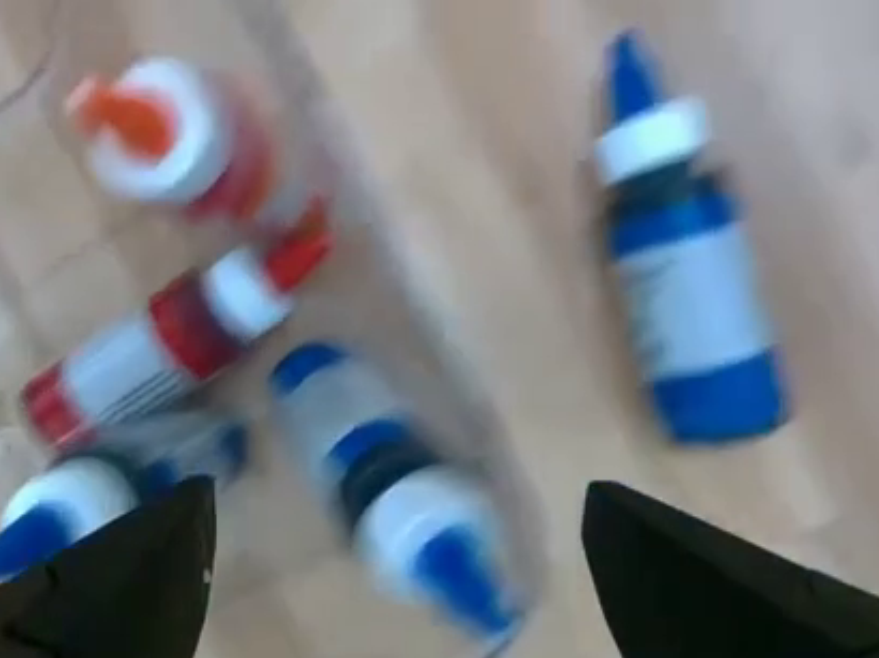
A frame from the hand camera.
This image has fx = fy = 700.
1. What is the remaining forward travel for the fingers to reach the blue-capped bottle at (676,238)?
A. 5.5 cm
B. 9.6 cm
B
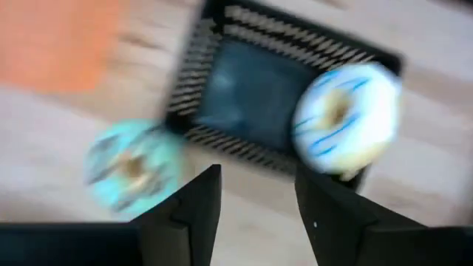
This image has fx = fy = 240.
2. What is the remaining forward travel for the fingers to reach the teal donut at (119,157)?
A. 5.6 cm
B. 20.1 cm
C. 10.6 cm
C
